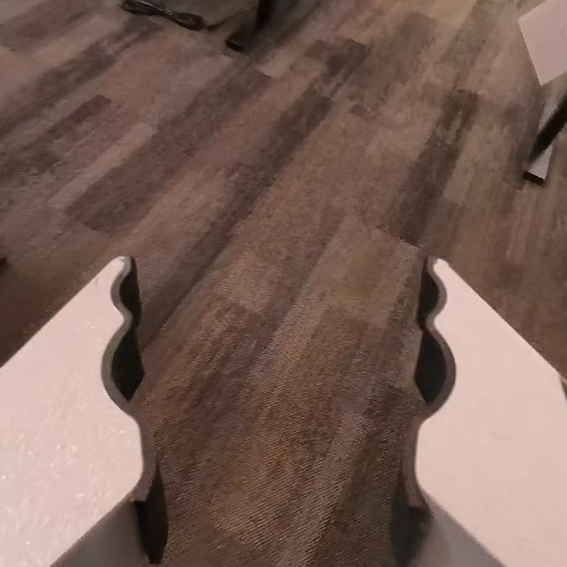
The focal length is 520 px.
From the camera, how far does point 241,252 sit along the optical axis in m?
1.495

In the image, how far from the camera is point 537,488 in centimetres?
7.0

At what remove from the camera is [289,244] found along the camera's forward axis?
1.545 meters

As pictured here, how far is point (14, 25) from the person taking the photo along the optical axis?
1.936 metres

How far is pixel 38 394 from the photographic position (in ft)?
0.278

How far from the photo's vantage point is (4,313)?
1.244 m

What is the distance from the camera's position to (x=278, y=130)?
1.858 metres

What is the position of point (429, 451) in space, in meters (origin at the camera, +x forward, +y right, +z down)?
(0.076, 0.021, 0.025)

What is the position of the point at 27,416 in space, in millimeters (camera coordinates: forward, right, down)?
(81, -41, 21)

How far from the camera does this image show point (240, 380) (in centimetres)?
125.3

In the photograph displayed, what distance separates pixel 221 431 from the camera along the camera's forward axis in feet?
3.833
